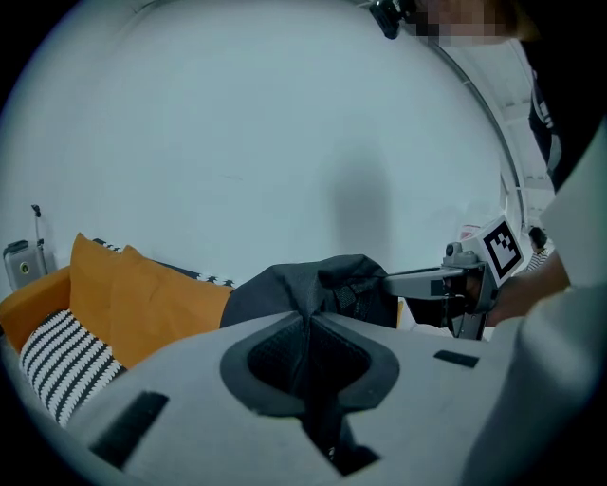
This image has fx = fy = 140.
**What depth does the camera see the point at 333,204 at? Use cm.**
50.8 cm.

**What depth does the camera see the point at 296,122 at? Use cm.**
42.7 cm.

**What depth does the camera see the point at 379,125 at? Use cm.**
47.1 cm.

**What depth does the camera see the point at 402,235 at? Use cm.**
59.0 cm.

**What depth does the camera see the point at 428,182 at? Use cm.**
56.2 cm.

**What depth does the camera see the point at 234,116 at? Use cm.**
38.5 cm.

